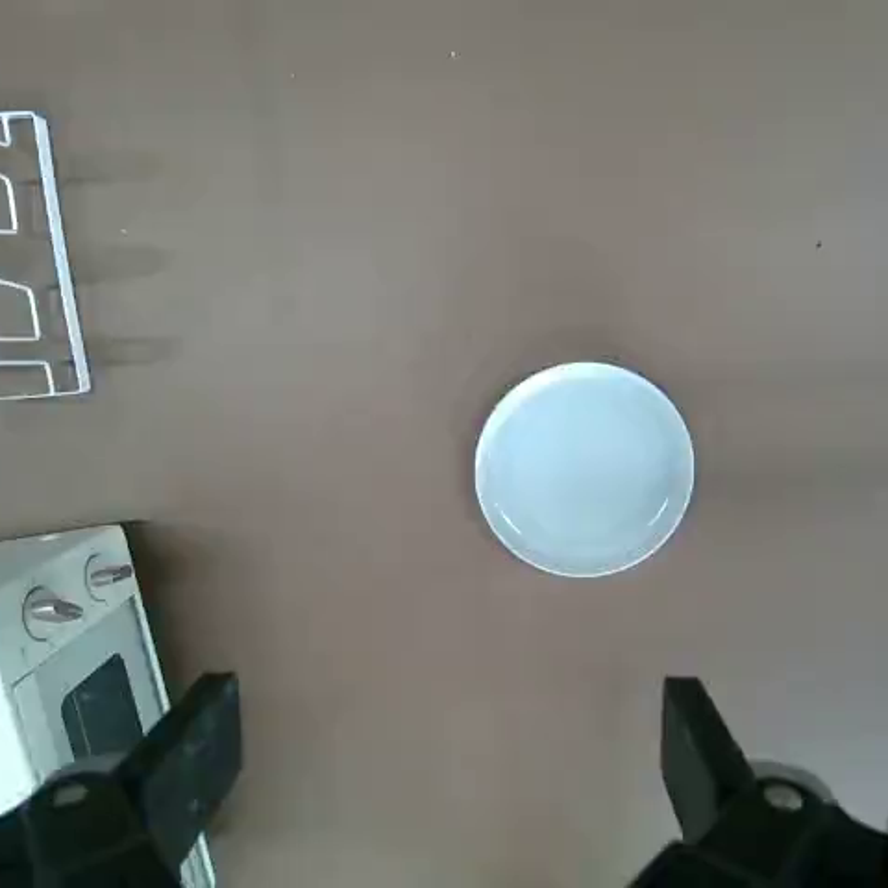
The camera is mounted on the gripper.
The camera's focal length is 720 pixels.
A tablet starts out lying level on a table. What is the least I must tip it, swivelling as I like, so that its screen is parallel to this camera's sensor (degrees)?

10°

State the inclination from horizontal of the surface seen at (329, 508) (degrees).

0°

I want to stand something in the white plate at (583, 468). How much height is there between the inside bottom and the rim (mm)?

13 mm

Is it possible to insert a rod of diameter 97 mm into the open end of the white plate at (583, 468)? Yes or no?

yes

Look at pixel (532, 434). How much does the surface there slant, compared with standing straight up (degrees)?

86°

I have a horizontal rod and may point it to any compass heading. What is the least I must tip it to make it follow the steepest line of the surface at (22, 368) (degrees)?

2°

